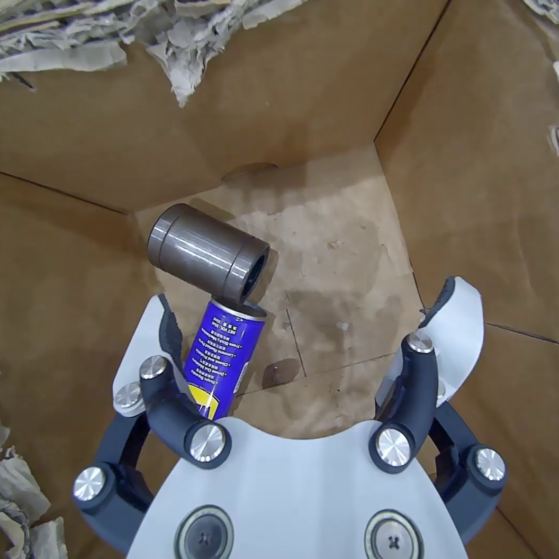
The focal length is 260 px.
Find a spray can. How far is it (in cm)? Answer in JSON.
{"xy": [231, 326], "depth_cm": 16.9}
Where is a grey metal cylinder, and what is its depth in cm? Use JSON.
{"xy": [215, 257], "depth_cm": 16.4}
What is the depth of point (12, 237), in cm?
12.2
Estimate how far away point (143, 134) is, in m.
0.12
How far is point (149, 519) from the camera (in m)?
0.05
